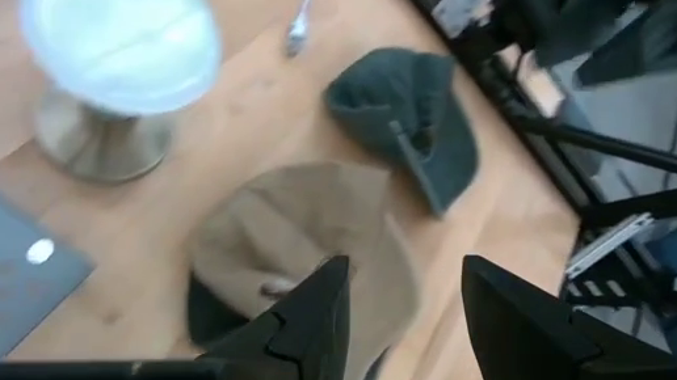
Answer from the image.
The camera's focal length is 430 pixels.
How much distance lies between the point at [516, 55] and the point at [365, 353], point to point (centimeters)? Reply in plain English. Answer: Straight-line distance, the point at [516, 55] to the point at [365, 353]: 53.5 cm.
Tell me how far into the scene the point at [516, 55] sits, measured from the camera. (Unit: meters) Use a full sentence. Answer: The point at [516, 55] is at a depth of 0.683 m.
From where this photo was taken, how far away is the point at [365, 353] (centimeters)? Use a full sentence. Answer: From where the picture was taken, the point at [365, 353] is about 42.6 cm away.
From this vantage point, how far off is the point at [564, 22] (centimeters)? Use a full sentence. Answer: The depth of the point at [564, 22] is 25.4 cm.
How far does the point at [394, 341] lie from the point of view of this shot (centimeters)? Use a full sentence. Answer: From the lens, the point at [394, 341] is about 44.0 cm away.
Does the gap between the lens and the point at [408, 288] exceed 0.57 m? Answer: no
